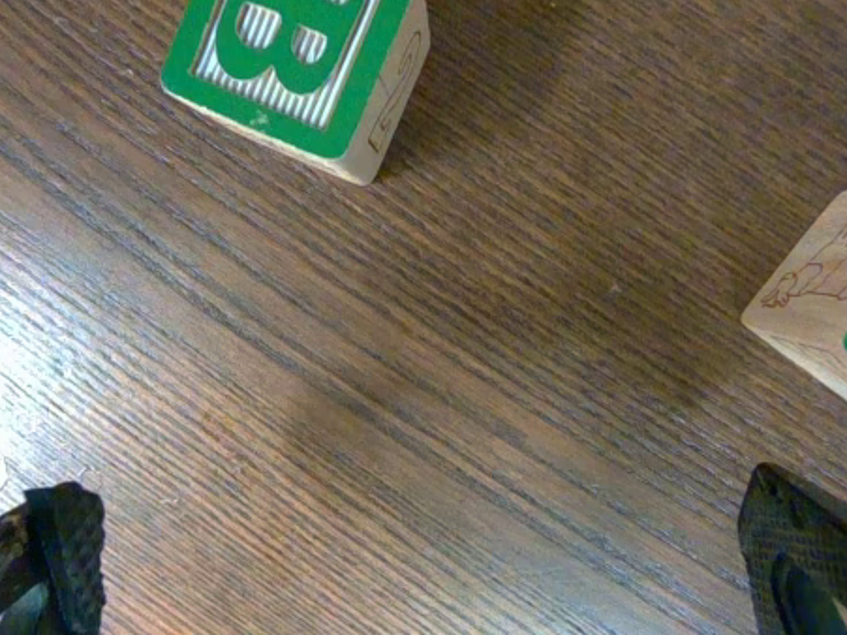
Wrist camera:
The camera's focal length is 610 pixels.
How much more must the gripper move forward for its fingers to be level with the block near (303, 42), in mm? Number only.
29
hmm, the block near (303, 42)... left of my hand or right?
left
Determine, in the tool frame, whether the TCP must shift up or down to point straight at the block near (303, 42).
up
